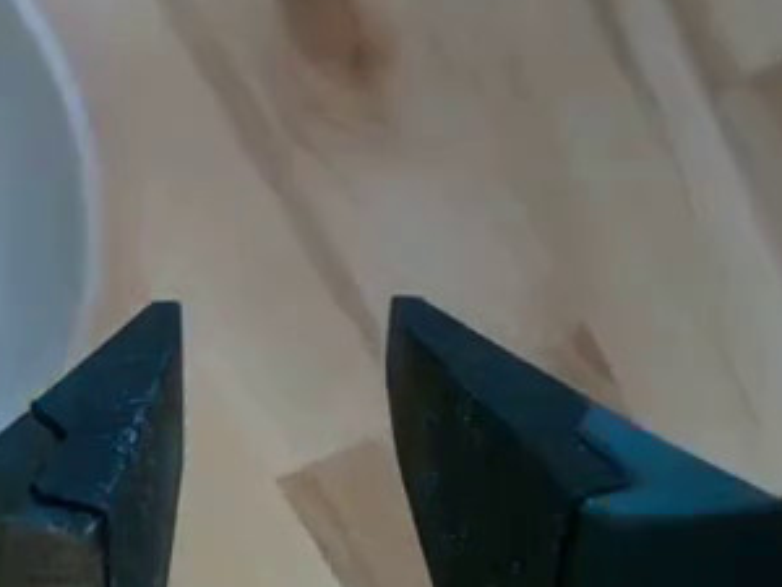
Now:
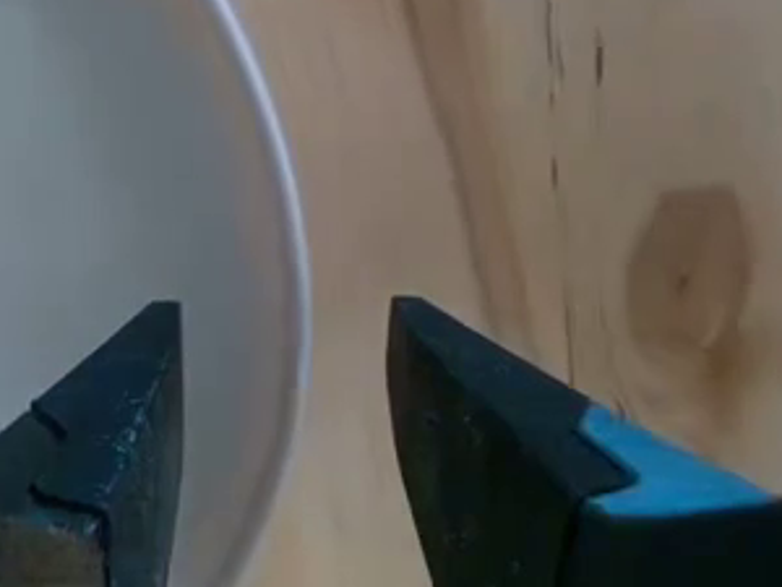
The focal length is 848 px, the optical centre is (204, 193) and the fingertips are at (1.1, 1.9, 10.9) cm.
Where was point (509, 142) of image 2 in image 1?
out of view
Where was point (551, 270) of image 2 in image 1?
[235, 33]
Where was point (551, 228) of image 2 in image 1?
[224, 5]
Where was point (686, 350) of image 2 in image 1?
[336, 58]
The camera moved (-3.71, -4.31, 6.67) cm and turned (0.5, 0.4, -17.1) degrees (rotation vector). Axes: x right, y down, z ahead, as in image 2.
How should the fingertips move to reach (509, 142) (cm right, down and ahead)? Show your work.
In image 1: out of view, so can't triangulate
Depth by eye ≈ 12.6 cm
Right of the camera = (x − centre x) × depth / focal length = (509 − 204) × 12.6 / 848 = 4.5 cm
Down from the camera = (y − centre y) × depth / focal length = (142 − 193) × 12.6 / 848 = -0.8 cm
From the fingertips = (right, down, depth) − fingertips = (4.5, -0.8, 12.6) − (1.1, 1.9, 10.9) = (3.4, -2.7, 1.7) cm
Would closing now pinch that exact spot? no
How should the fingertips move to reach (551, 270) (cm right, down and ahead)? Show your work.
In image 1: (235, 33)
Lens distortion: small
Corrected for the turn = (235, 33) rotated by (-0.5, -0.4, 17.1) degrees = (274, 56)
Shift in x = 274 − 551 = -277 px
Pixels from centre = 274 − 204 = 70 px
Depth = (focal length × move right − pixels from centre × move ahead) / shift = (848 × (-3.71) − 70 × 6.67) / (-277) = (-3146.08 − 466.9) / (-277) = -3612.98 / (-277) = 13.0 cm
Right of the camera = (x − centre x) × depth / focal length = (551 − 204) × 13.0 / 848 = 5.3 cm
Down from the camera = (y − centre y) × depth / focal length = (270 − 193) × 13.0 / 848 = 1.2 cm
From the fingertips = (right, down, depth) − fingertips = (5.3, 1.2, 13.0) − (1.1, 1.9, 10.9) = (4.2, -0.7, 2.1) cm
Would closing now pinch that exact spot? no
